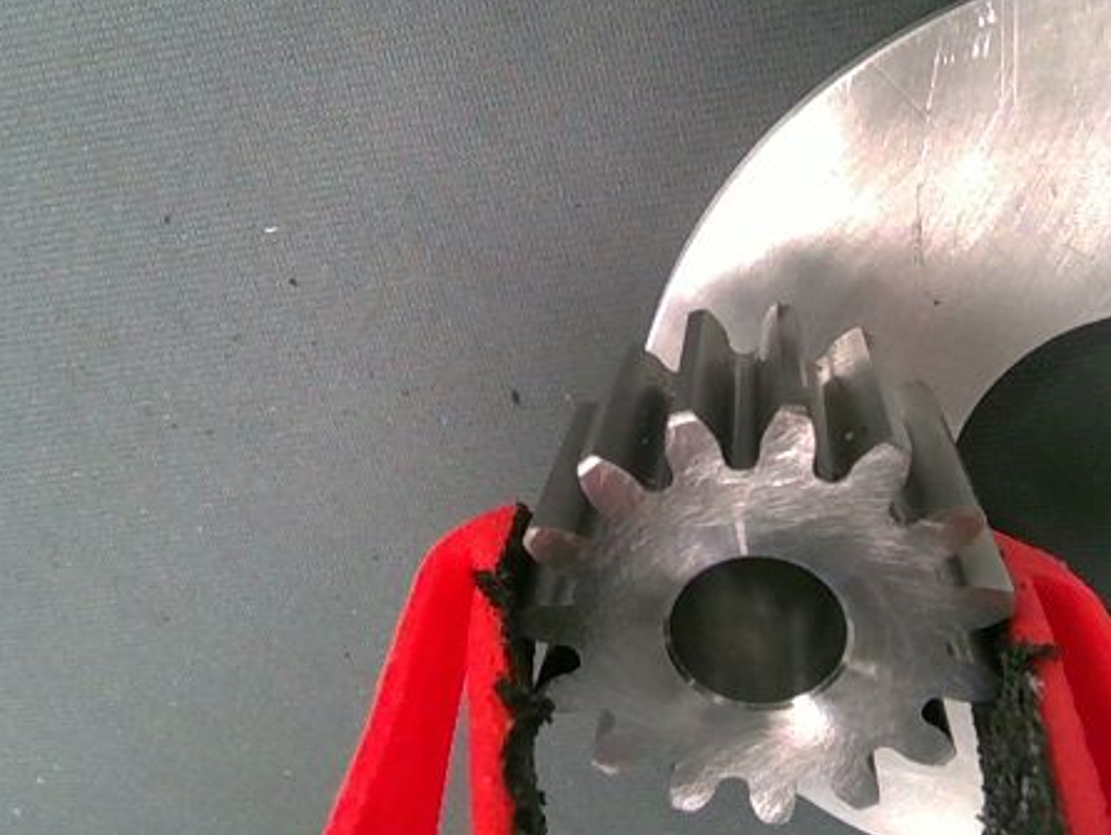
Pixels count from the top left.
grip width for the planetary gear (cm): 3.6
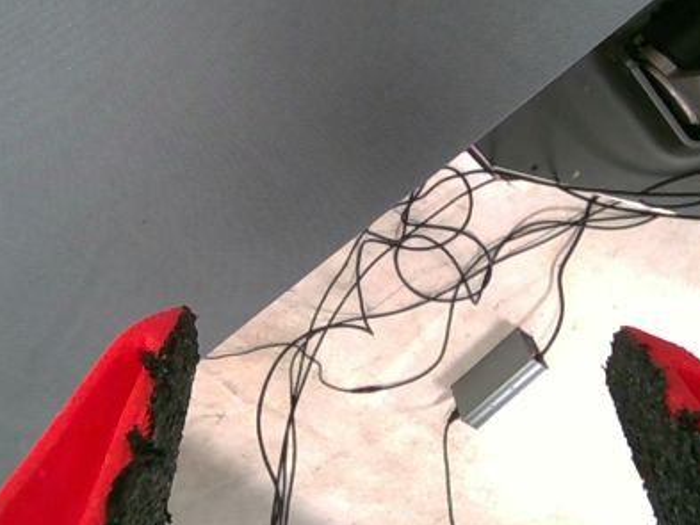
grip width for the small grey box (cm): 10.3
